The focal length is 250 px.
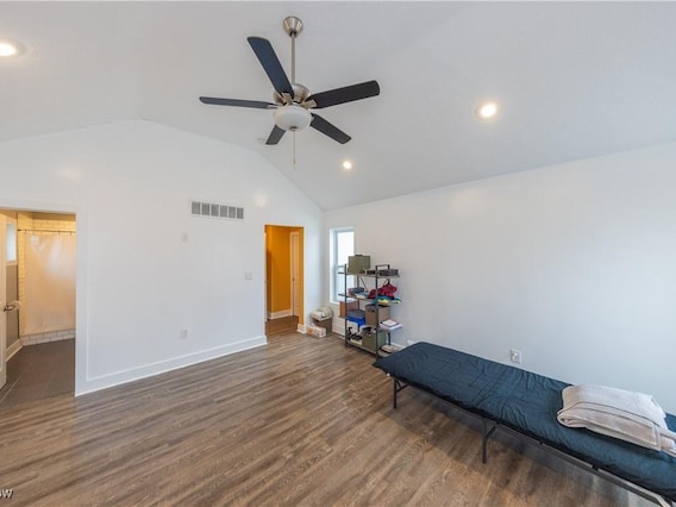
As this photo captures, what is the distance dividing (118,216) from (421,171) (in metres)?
3.74

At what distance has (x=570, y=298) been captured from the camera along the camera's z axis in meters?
2.54

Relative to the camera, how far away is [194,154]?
341cm

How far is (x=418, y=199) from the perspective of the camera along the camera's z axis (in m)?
3.70

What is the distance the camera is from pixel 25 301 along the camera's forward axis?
12.8 ft

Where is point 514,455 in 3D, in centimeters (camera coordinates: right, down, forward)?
(137, 157, 203)

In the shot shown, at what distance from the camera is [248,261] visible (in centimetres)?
399

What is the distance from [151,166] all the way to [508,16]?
12.2ft

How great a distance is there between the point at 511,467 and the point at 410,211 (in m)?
2.90

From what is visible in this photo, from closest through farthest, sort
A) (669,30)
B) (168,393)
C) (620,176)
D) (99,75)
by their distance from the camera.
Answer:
(669,30)
(99,75)
(620,176)
(168,393)

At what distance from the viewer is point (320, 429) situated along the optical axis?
7.39 ft

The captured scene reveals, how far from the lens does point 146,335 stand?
307cm

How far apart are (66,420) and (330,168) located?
4030 mm

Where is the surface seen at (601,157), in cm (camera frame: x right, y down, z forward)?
(237, -87, 240)

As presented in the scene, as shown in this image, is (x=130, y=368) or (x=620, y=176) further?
(x=130, y=368)

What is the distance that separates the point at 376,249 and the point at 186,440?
333 centimetres

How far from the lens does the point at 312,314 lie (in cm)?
485

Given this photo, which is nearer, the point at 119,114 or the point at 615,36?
the point at 615,36

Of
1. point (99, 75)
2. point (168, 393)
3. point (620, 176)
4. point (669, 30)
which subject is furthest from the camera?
point (168, 393)

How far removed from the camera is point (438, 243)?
350cm

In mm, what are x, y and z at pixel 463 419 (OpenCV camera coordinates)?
(1184, 1579, 2459)

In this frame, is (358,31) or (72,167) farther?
(72,167)

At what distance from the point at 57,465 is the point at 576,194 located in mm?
4873
